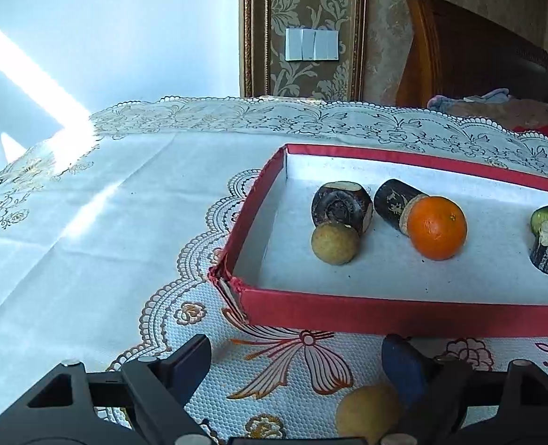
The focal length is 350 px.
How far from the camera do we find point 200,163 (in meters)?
0.366

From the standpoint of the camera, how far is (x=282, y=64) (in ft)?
2.801

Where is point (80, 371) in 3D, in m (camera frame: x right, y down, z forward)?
(-0.057, 0.041, 0.084)

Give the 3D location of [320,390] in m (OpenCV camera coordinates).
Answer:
(0.021, 0.077, 0.148)

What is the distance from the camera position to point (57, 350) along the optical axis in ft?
0.532

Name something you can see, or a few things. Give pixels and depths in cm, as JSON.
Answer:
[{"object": "red tray", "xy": [442, 314], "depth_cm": 15.2}, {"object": "loose tan fruit", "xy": [367, 411], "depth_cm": 11.9}]

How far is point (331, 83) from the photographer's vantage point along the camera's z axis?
96.3 centimetres

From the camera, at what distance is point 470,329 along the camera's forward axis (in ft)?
0.522

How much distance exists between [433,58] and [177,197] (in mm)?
1093

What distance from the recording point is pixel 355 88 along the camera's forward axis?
1019 millimetres

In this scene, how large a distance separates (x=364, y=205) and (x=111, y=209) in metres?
0.215

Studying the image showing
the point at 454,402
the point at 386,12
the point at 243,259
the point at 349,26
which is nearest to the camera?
the point at 454,402

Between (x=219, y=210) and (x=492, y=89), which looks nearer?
(x=219, y=210)

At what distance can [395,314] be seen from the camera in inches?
6.13

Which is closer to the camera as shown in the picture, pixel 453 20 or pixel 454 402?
pixel 454 402

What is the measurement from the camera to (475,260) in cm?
22.3

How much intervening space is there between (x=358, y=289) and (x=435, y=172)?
6.63 inches

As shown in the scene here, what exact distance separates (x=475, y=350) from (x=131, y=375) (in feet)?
0.555
